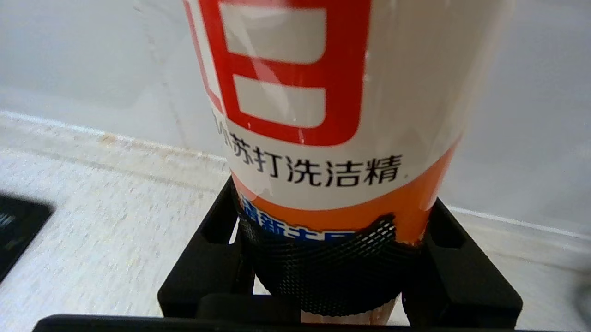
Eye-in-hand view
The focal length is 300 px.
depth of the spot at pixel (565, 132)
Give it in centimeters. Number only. 23.9
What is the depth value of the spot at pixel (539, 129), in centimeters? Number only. 24.1
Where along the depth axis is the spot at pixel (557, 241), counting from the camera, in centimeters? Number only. 32.4
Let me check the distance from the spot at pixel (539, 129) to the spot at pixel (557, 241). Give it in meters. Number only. 0.163
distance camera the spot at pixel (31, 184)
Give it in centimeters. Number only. 31.2
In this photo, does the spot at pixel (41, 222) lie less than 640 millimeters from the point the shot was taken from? yes
